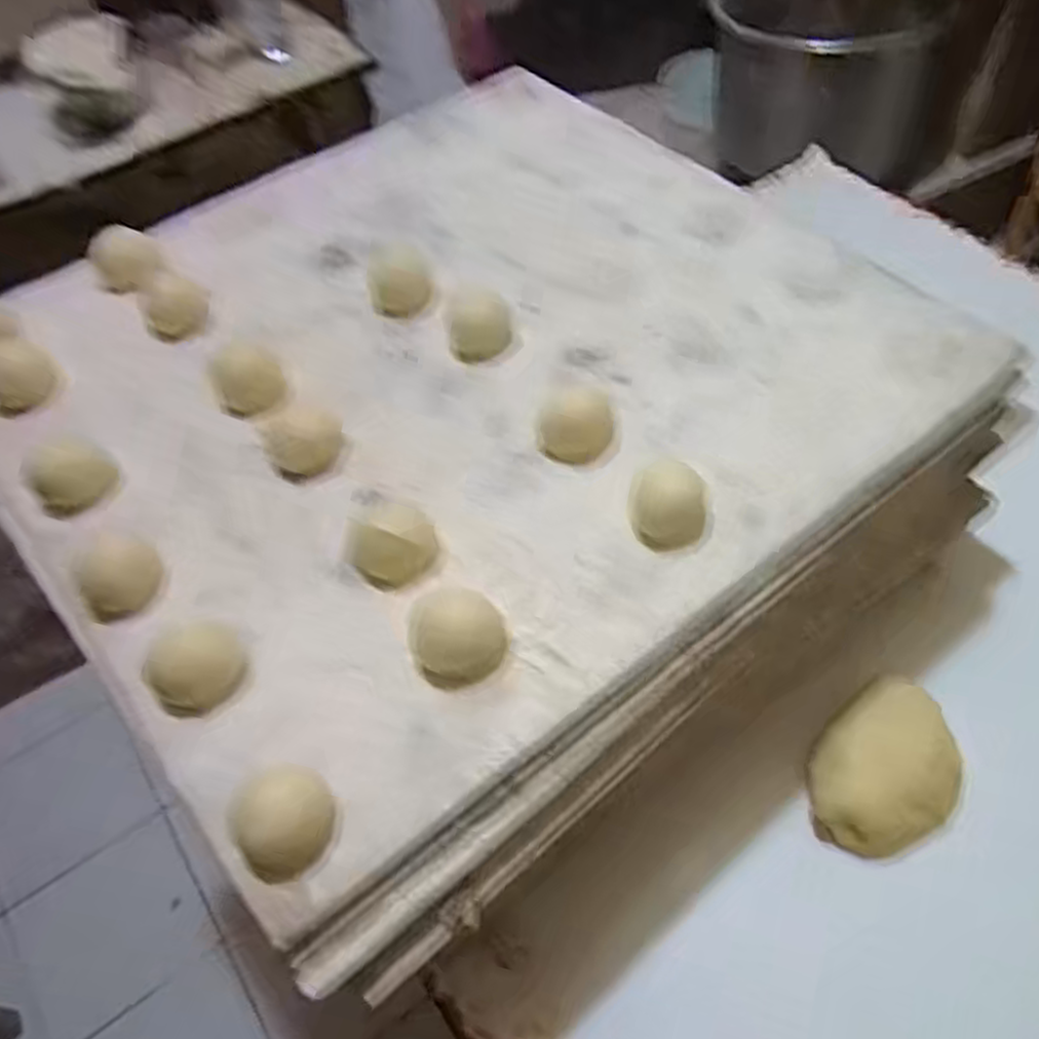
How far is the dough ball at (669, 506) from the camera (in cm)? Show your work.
Edge pixels: (668, 459), (668, 553)
True size ≈ 5.5 cm
Size in the image = 553 − 459 = 94 px
Focal length ≈ 770 px
Distance = focal length × true size / size in the image = 770 × 5.5 / 94 = 45.1 cm
